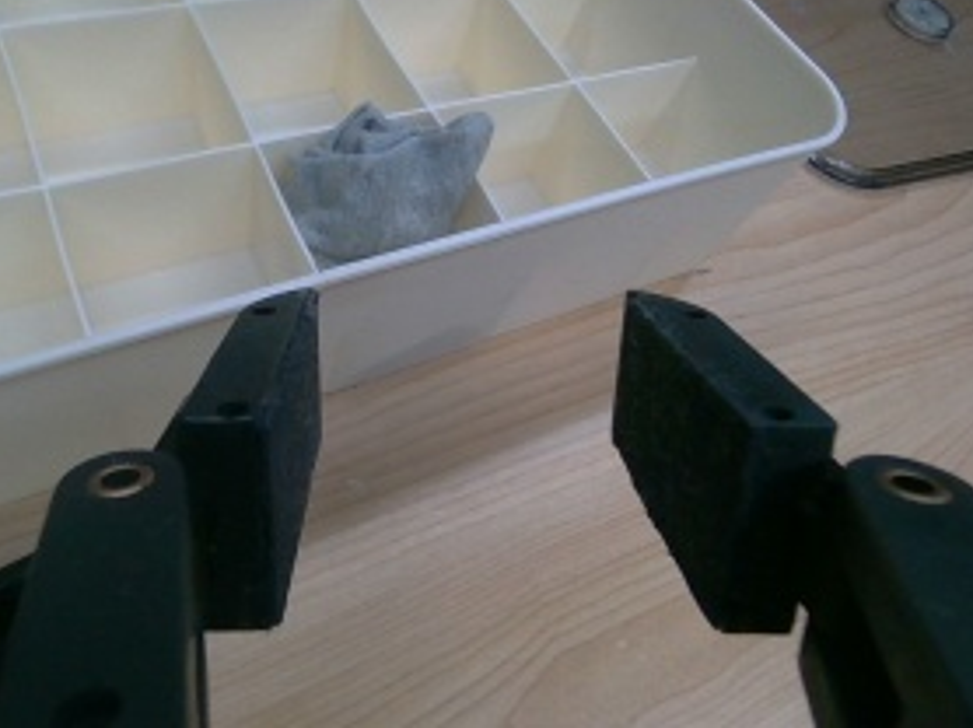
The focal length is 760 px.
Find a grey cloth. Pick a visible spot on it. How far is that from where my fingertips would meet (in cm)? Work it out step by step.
Where the fingertips would meet: at (464, 359), depth ≈ 11.4 cm
Grey cloth: at (390, 180), depth ≈ 20.4 cm
Ahead = object depth − fingertip depth = 20.4 − 11.4 = 9.0 cm
Right of the fingertips ≈ -1.2 cm
Down from the fingertips ≈ -4.2 cm
Total distance = √(ahead² + right² + down²) = √(9.0² + (-1.2)² + (-4.2)²) = 10.0 cm
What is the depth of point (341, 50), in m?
0.282
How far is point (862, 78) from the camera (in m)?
0.385
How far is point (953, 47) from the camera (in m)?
0.421
